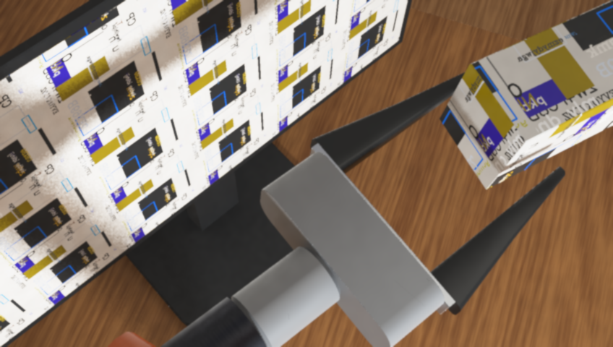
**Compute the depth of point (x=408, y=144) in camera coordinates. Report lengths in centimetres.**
92.5 centimeters

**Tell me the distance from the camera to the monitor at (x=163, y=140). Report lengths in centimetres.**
62.0 centimeters

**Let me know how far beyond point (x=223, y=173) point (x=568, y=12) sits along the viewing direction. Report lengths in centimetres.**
104.2 centimeters

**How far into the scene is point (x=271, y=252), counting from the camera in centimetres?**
84.8 centimeters

